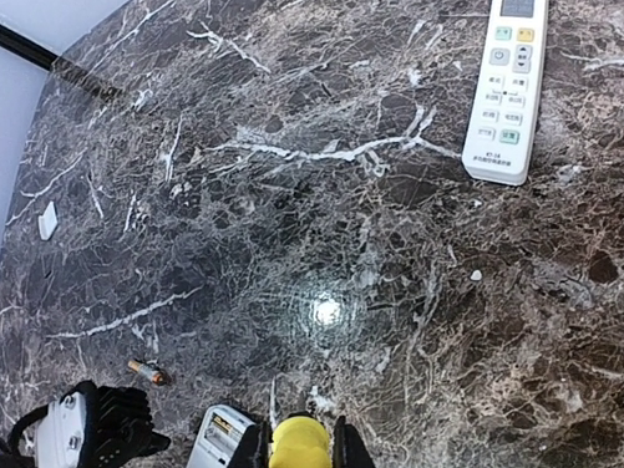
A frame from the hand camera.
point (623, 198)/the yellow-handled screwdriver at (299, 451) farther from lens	point (623, 198)
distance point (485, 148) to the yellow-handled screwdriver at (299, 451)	18.6 cm
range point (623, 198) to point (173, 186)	34.5 cm
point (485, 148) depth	21.2 cm
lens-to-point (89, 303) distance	40.3 cm
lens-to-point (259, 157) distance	32.2 cm
